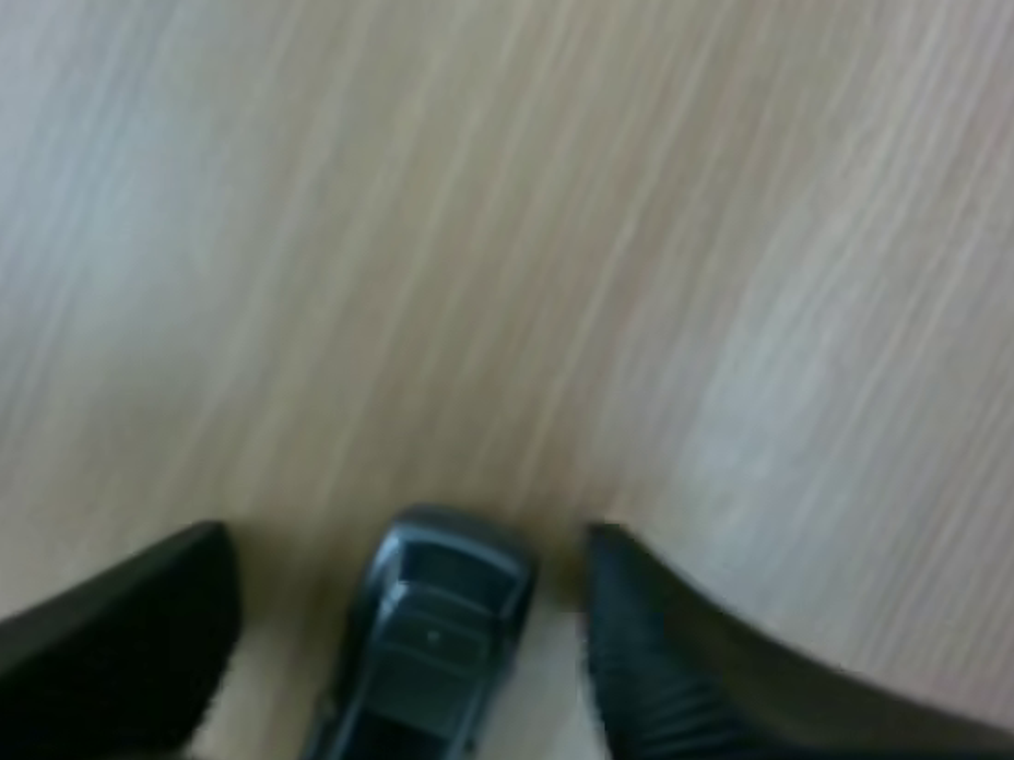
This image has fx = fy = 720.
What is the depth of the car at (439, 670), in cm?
8.7
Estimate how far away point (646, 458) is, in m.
0.101
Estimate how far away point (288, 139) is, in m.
0.090
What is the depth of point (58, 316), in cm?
9.2
